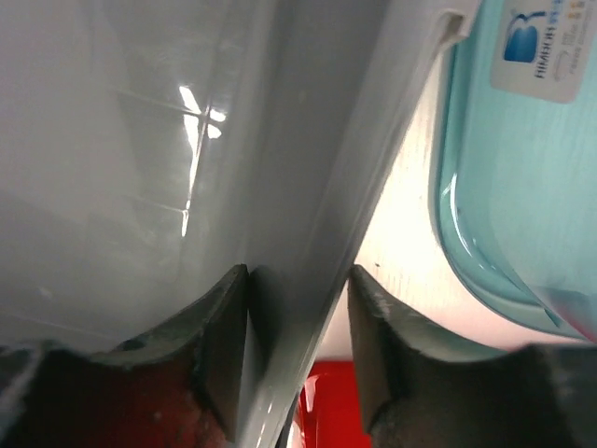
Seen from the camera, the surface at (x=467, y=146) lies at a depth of 16.7cm.
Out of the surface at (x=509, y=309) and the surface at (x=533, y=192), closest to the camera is the surface at (x=533, y=192).
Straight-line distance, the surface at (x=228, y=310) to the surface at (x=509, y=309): 17.8cm.
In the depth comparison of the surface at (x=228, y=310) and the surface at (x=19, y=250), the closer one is the surface at (x=228, y=310).
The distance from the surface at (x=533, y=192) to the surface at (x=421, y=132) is 6.5cm.
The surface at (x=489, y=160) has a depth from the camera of 17.0cm.
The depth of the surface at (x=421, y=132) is 16.5cm.
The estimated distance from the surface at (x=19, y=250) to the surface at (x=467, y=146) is 24.1cm.
